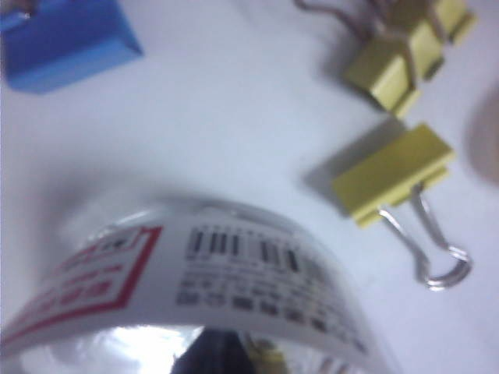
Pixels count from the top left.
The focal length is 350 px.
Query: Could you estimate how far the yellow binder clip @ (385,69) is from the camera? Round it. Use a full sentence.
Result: Seen from the camera, the yellow binder clip @ (385,69) lies at a depth of 0.07 m.
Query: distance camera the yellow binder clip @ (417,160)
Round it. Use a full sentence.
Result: The distance from the camera to the yellow binder clip @ (417,160) is 0.08 m.
